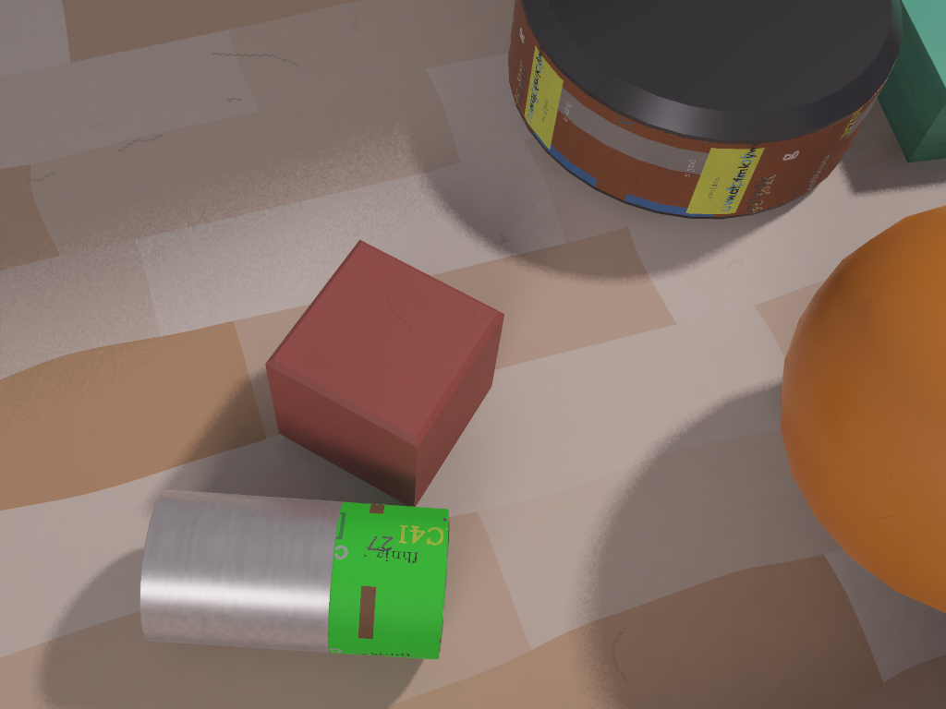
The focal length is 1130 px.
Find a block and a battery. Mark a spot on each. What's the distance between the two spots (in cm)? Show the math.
Block: at (384, 371), depth ≈ 19.8 cm
Battery: at (295, 574), depth ≈ 18.6 cm
Difference in the image plane ≈ 3.6 cm
Depth difference = 19.8 - 18.6 = 1.2 cm
Distance = sqrt(difference in the image plane^2 + depth difference^2) = sqrt(3.6^2 + 1.2^2) = 3.8 cm
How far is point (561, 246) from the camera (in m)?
0.251
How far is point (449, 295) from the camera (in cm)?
20.7
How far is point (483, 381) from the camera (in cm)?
22.1
